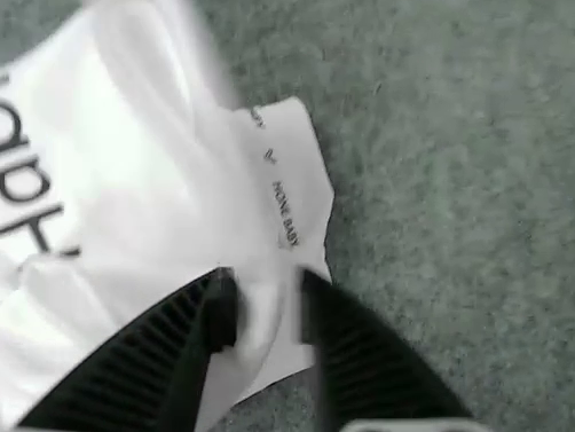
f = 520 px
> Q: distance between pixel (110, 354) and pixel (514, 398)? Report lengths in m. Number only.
0.205
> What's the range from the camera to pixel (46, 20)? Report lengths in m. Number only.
0.194
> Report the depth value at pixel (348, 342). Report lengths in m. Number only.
0.102
